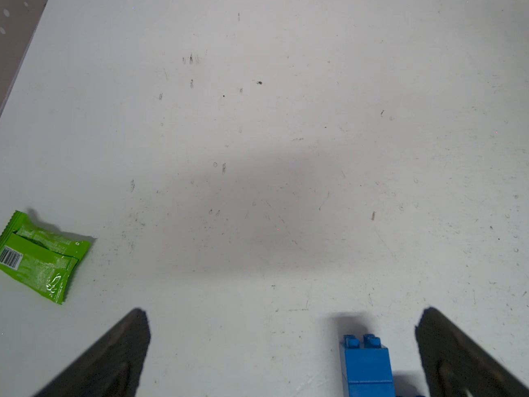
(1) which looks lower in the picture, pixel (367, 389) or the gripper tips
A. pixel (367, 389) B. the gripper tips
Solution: A
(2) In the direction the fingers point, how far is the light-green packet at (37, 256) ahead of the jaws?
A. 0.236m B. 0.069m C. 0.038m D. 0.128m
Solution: D
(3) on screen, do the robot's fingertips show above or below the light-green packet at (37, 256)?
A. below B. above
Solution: A
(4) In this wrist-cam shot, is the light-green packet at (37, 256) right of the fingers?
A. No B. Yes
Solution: A
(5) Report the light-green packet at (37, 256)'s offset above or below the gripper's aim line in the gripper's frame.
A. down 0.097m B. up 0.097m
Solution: A
